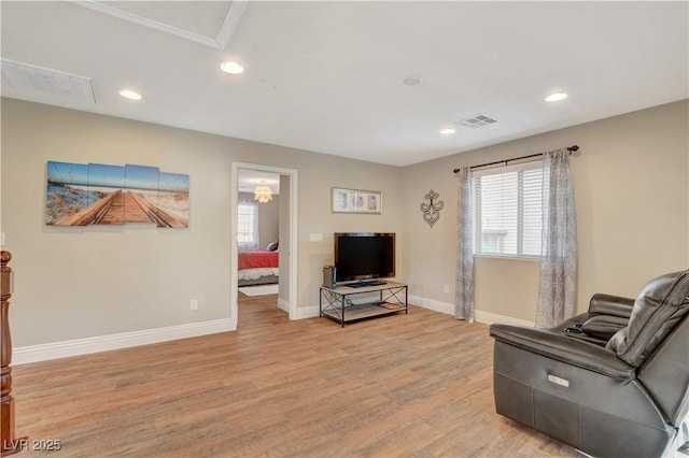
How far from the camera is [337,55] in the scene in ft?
7.15

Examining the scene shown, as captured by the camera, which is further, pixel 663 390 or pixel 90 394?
pixel 90 394

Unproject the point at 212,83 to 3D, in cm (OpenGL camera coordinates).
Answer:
(-110, 122, -260)

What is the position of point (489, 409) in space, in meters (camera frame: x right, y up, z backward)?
(1.06, -1.33, -2.29)

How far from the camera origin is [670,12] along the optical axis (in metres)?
1.74

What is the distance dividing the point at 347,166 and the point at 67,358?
13.8ft

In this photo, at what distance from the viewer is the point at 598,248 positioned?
344 cm

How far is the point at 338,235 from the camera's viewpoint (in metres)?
4.66

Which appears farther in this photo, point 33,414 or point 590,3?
point 33,414

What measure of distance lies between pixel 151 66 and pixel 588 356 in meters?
3.45

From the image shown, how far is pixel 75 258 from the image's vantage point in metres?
3.23

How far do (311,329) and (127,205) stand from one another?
2631 millimetres

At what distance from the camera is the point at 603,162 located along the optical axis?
3.41 metres

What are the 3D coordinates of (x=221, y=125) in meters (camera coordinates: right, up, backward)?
(-1.45, 1.22, -3.65)

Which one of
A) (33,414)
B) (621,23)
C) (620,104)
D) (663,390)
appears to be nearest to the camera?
(663,390)

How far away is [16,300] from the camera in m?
2.99

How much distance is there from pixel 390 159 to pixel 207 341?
385 centimetres

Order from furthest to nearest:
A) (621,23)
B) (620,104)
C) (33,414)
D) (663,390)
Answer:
(620,104) → (33,414) → (621,23) → (663,390)

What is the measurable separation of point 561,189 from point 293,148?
138 inches

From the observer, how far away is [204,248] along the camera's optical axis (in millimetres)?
3928

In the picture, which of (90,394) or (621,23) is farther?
(90,394)

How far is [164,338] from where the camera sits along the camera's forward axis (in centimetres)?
365

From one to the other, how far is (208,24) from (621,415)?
3.14 meters
